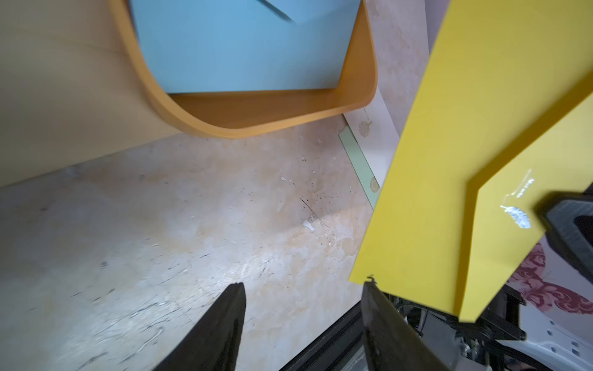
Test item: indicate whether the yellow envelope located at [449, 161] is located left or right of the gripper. right
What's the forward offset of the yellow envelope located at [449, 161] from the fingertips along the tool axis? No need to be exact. 2 in
